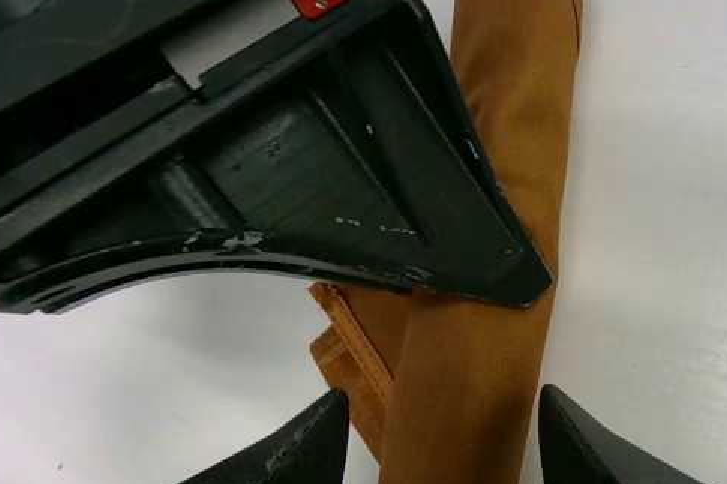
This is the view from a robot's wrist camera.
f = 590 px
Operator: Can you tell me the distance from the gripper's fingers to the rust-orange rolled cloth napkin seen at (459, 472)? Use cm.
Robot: 2.0 centimetres
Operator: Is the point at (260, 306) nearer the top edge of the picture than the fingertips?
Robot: yes
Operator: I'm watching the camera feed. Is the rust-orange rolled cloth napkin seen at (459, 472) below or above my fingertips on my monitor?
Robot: below
